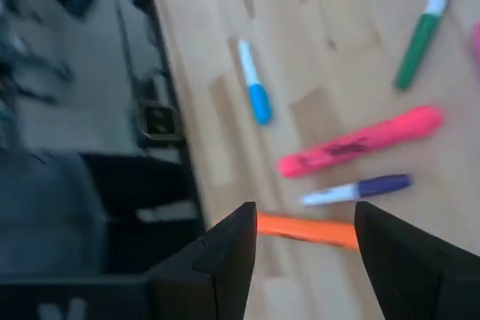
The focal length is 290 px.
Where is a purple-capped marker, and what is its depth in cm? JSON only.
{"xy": [388, 183], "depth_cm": 18.8}
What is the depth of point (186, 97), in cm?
33.7
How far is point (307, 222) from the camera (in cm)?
22.5
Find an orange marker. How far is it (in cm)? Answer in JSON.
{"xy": [335, 234], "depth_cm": 20.8}
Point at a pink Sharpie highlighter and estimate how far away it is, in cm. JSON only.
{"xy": [414, 124], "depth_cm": 17.6}
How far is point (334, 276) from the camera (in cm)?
21.9
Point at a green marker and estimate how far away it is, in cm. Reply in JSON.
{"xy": [428, 23], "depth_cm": 17.5}
